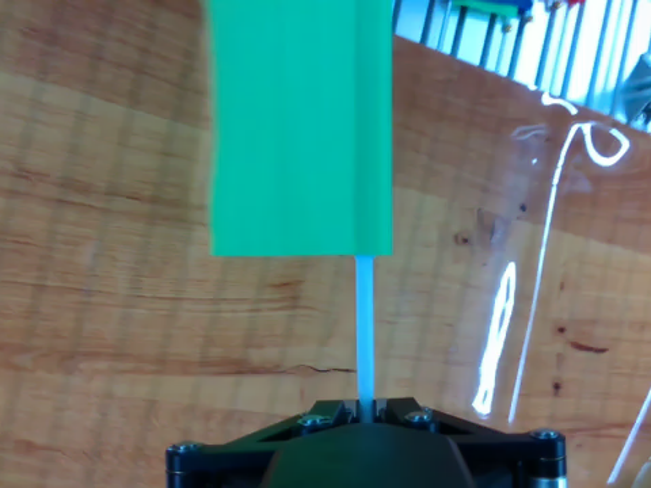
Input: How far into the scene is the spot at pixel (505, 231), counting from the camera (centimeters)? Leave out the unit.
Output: 64.6
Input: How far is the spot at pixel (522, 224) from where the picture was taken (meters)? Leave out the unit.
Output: 0.649
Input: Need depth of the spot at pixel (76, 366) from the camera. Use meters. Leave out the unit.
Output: 0.484
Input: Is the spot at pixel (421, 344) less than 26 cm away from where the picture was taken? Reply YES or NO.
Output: NO
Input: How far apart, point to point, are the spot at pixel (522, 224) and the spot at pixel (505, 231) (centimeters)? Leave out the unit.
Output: 2.2
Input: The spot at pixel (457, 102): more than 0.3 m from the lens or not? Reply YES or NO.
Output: YES
